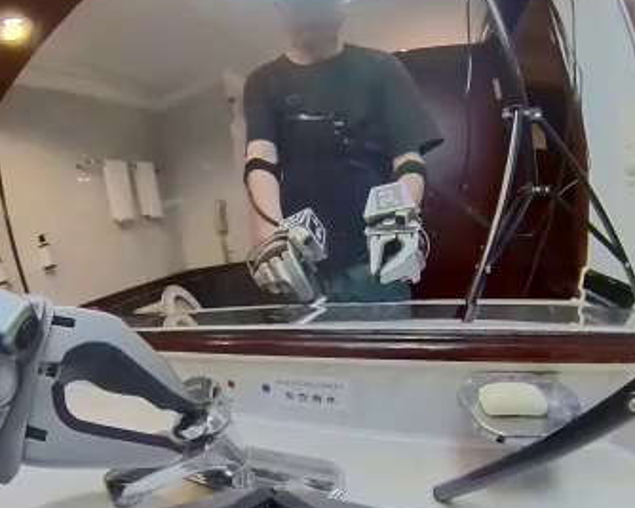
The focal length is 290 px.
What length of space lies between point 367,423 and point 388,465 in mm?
56

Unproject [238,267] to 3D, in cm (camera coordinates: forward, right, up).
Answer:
(199.0, -55.0, -8.0)

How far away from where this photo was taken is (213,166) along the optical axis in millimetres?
1926

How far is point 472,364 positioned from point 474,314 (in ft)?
0.475

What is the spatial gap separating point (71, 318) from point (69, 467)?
3.53 inches

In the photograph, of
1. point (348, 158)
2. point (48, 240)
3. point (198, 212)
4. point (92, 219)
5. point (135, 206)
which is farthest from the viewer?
point (198, 212)

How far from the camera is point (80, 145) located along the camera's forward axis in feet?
4.495

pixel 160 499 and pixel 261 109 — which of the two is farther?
pixel 261 109

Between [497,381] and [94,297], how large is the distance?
1.767m

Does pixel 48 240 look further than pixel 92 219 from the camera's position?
No

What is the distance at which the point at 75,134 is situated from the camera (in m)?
1.344

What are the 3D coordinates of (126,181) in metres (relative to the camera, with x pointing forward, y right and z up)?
(1.591, -1.139, 0.508)

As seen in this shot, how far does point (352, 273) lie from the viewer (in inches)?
34.55

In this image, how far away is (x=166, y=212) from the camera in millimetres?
1899

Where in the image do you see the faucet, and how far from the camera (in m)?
(270, 468), 0.241 m

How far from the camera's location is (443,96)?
1290 millimetres

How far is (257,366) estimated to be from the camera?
0.322m

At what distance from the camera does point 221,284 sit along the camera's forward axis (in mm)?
2018
